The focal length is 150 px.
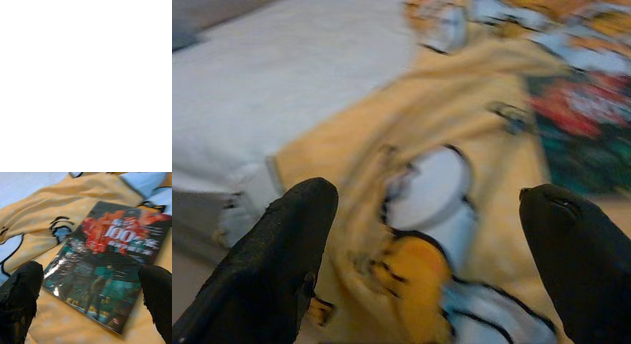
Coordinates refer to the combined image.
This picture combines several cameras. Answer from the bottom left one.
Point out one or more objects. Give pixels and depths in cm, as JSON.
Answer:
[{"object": "book", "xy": [108, 264], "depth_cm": 21.0}]

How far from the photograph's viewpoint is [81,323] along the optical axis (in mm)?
174

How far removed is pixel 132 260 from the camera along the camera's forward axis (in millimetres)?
206

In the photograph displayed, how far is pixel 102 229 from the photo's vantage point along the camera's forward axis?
9.93 inches

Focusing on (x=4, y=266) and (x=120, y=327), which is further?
(x=4, y=266)

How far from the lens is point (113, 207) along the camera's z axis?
10.83 inches

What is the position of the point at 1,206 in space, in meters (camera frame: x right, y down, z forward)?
(-0.318, -0.194, 0.523)

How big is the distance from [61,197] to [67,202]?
0.073 ft

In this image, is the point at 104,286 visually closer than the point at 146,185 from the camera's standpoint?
Yes

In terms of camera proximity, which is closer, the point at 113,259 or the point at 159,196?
the point at 113,259

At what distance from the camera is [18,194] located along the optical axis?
0.569 m

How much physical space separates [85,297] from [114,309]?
40 mm

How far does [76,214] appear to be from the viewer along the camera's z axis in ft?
0.921

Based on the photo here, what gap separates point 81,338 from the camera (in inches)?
6.49

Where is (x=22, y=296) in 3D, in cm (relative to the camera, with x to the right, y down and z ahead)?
(-3.1, 1.9, 6.9)

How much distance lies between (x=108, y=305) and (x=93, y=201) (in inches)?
8.27

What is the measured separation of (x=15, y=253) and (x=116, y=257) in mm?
179

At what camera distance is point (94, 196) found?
30.1cm
